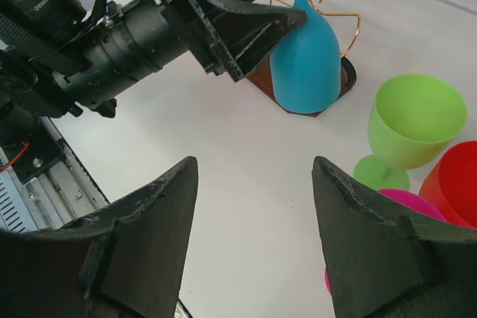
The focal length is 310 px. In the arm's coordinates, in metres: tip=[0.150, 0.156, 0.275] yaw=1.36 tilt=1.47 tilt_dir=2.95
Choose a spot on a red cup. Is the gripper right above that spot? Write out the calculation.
Red cup: pixel (467, 186)
Going straight down, the gripper lands at: (279, 262)
Offset right in the picture ~ 0.177 m
Offset up in the picture ~ 0.038 m
Picture right, in the arm's axes = (cos(yaw), sin(yaw)) = (cos(1.36), sin(1.36)) = (0.209, 0.978)
Picture up, in the arm's axes = (-sin(yaw), cos(yaw)) = (-0.978, 0.209)
Move = offset right * picture right + offset up * picture up = 0.177 * (0.209, 0.978) + 0.038 * (-0.978, 0.209) = (0.000, 0.181) m
Target = tip + move = (0.150, 0.156) + (0.000, 0.181) = (0.150, 0.337) m
Distance to move = sqrt(0.000**2 + 0.181**2) = 0.181 m
Lined up (within 0.02 m)? 0.181 >= 0.02, so no
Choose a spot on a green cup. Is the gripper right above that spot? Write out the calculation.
Green cup: pixel (419, 112)
Going straight down, the gripper lands at: (279, 262)
Offset right in the picture ~ 0.163 m
Offset up in the picture ~ 0.128 m
Picture right, in the arm's axes = (cos(yaw), sin(yaw)) = (cos(1.36), sin(1.36)) = (0.209, 0.978)
Picture up, in the arm's axes = (-sin(yaw), cos(yaw)) = (-0.978, 0.209)
Move = offset right * picture right + offset up * picture up = 0.163 * (0.209, 0.978) + 0.128 * (-0.978, 0.209) = (-0.091, 0.186) m
Target = tip + move = (0.150, 0.156) + (-0.091, 0.186) = (0.059, 0.342) m
Distance to move = sqrt((-0.091)**2 + 0.186**2) = 0.207 m
Lined up (within 0.02 m)? 0.207 >= 0.02, so no
